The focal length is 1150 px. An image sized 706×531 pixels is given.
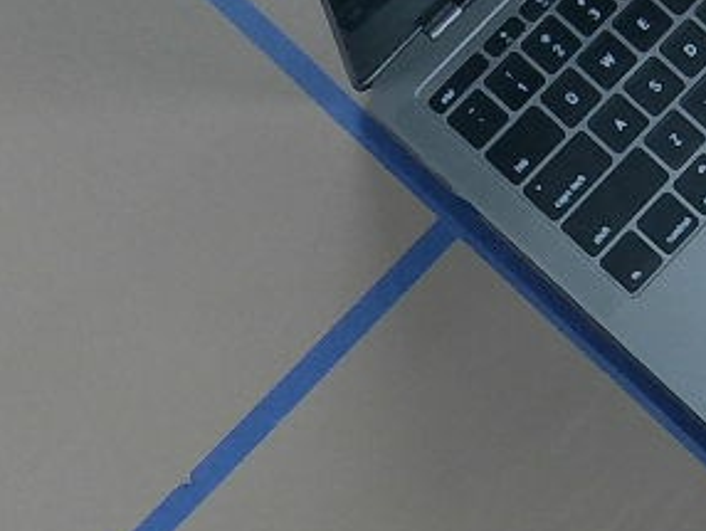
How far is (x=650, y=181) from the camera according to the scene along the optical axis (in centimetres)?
40.4

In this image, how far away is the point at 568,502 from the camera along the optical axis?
38.8 centimetres

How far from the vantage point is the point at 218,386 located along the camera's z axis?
406mm

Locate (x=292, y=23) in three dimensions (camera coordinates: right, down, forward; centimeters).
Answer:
(-2.1, -8.6, 43.1)

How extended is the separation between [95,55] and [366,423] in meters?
0.16

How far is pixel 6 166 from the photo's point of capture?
1.403 ft

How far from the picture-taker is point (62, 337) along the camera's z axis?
414mm

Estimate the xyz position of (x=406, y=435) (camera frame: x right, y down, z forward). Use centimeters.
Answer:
(1.8, 5.9, 39.7)

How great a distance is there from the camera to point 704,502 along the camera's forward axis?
384mm

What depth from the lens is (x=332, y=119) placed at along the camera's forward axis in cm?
42.3

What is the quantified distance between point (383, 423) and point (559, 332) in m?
0.07

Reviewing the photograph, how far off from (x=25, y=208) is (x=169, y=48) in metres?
0.08

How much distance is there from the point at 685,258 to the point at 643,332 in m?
0.03

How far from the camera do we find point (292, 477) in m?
0.40

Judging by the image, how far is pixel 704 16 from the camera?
16.36 inches

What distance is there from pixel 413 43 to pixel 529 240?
0.08m

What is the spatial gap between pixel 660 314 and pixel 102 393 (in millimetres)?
197

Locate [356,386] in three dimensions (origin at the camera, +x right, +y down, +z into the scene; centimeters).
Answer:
(0.1, 4.2, 40.2)
